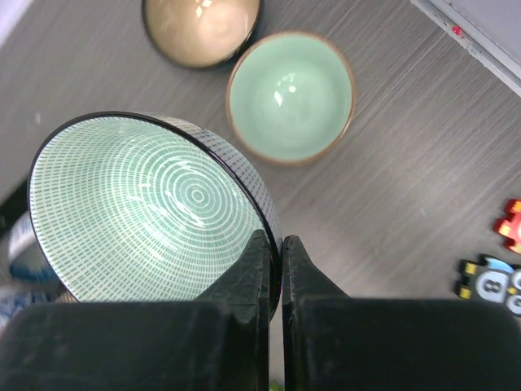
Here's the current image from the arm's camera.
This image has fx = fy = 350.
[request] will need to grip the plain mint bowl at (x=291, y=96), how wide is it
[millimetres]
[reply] 115
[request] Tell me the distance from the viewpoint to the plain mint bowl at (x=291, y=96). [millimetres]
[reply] 334
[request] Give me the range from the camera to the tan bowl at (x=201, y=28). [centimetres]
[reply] 38.5
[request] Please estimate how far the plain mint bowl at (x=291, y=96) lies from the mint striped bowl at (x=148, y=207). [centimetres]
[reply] 20.4
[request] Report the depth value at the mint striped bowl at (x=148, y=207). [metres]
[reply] 0.173
